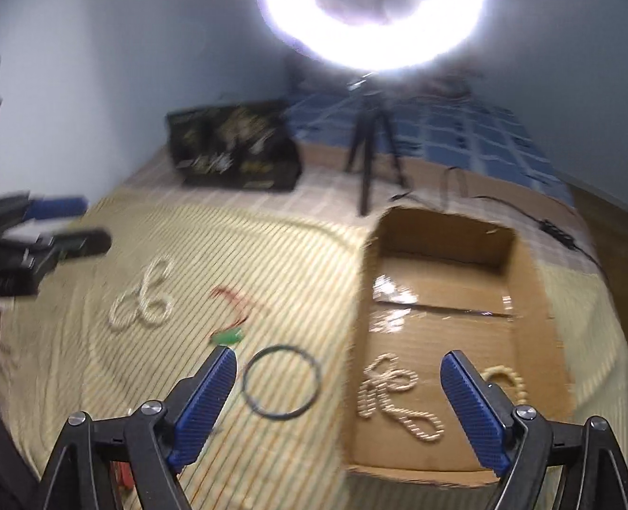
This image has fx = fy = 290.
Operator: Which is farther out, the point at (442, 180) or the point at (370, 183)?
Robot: point at (442, 180)
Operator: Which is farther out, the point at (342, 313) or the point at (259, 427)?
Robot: point at (342, 313)
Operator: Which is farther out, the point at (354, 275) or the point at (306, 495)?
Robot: point at (354, 275)
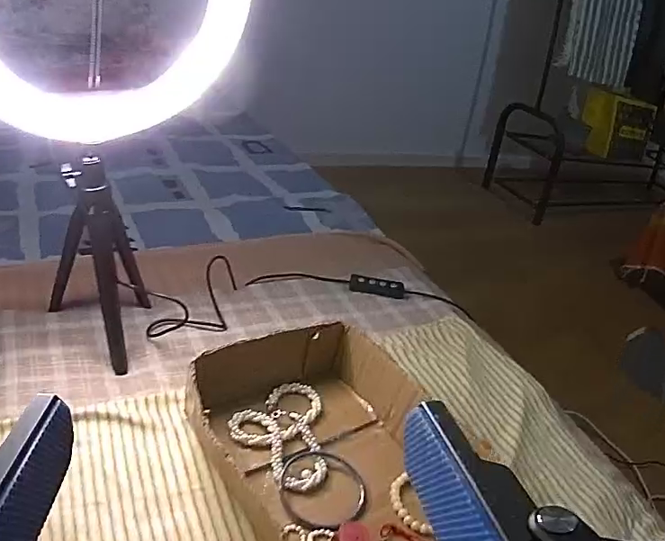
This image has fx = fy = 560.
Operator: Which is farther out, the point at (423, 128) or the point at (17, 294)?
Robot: point at (423, 128)
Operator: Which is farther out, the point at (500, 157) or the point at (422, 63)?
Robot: point at (500, 157)
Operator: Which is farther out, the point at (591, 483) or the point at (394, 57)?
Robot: point at (394, 57)
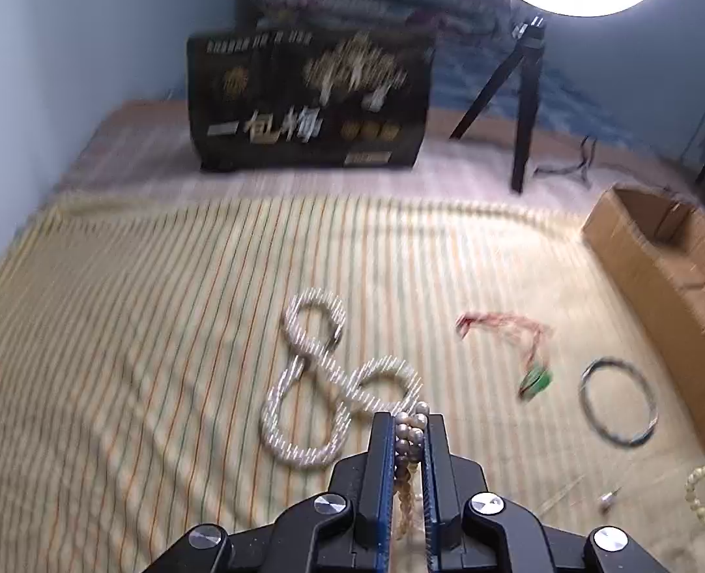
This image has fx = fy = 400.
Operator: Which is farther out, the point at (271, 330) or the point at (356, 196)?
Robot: point at (356, 196)
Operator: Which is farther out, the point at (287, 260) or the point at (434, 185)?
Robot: point at (434, 185)
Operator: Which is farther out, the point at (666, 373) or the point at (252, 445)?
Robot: point at (666, 373)
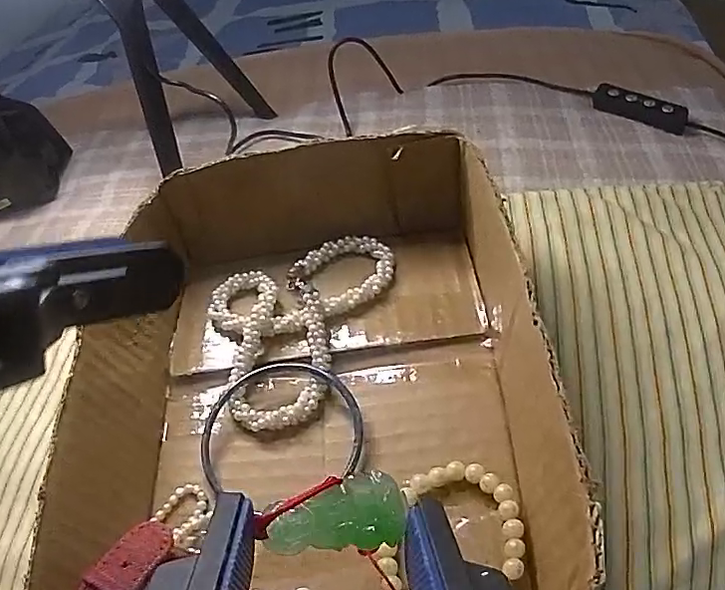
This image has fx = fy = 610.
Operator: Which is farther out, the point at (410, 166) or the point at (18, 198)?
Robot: point at (18, 198)
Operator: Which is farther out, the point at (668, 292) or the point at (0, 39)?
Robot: point at (0, 39)
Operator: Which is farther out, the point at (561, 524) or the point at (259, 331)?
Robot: point at (259, 331)
